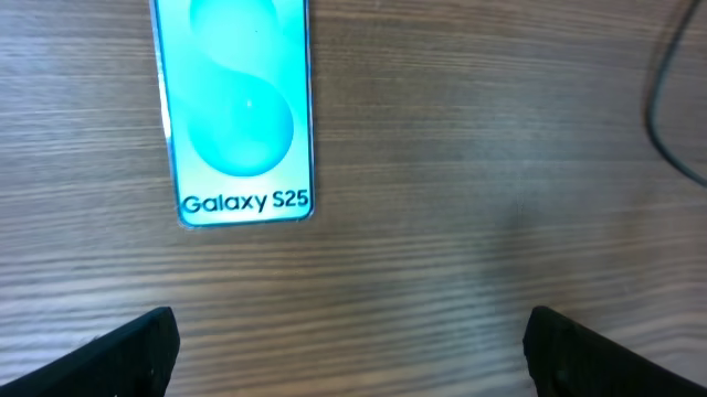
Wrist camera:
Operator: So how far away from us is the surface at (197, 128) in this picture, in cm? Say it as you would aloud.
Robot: Eighteen centimetres.
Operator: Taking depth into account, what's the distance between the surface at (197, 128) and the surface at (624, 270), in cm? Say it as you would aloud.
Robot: Thirty-three centimetres.
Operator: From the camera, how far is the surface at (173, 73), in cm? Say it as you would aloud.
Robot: Seventeen centimetres.
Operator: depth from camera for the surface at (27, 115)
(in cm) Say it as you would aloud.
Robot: Sixteen centimetres.
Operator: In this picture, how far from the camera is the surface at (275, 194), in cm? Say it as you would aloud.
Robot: Nineteen centimetres.
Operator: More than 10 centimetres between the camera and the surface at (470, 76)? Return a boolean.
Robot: True
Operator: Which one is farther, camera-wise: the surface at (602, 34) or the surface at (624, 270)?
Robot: The surface at (624, 270).
